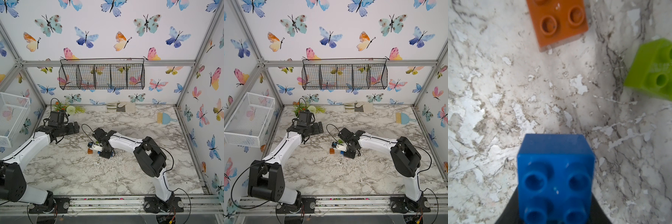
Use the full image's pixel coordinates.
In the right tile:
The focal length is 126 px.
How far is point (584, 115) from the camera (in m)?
0.110
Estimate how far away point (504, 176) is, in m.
0.119
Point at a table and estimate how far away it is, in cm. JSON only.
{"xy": [465, 116], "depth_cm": 10.3}
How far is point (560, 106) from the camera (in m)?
0.106
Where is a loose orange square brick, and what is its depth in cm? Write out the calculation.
Pixel: (559, 21)
Edges: (533, 25), (585, 11)
Span in pixels = √((585 − 533)² + (25 − 11)²) = 54 px
True span ≈ 3.0 cm
Depth = focal length × true span ÷ span in pixels = 126 × 3.0 ÷ 54 = 7.0 cm
